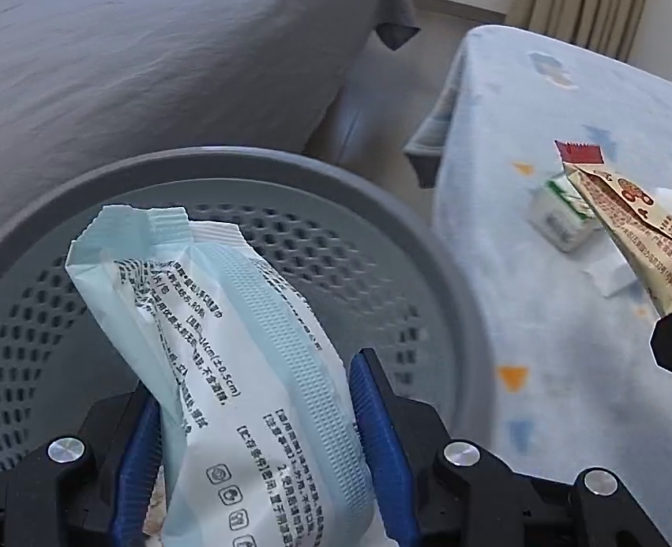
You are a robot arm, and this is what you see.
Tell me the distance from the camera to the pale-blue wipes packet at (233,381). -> The pale-blue wipes packet at (233,381) sits about 0.087 m away.
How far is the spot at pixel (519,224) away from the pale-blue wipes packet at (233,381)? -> Looks like 0.249 m.
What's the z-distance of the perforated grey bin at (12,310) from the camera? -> Approximately 0.231 m.
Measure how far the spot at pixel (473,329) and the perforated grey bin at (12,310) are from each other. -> 0.245 m or so.
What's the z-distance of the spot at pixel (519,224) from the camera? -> Roughly 0.291 m.
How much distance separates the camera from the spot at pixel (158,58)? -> I'd say 0.373 m.
